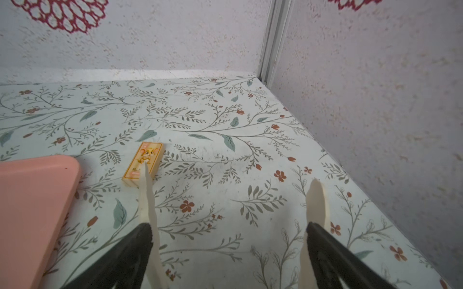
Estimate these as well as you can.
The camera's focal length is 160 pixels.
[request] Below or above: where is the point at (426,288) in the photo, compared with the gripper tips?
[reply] below
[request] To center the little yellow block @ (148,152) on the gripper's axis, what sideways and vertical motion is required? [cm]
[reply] 10.5 centimetres left and 2.2 centimetres down
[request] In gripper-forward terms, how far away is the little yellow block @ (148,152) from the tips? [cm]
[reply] 12.3 centimetres
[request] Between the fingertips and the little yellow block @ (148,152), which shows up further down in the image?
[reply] the fingertips
